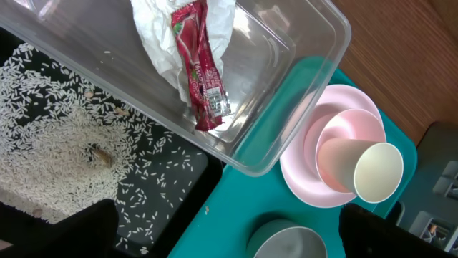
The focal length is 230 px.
Measured across, the cup near (363, 163) comes to 0.066 m.
The cup near (363, 163) lies at roughly 0.275 m from the camera.
Between the red sauce packet and the tray near (248, 201), the greater distance from the camera belongs to the tray.
From the cup near (363, 163) to the tray near (248, 201) it is 0.160 m.
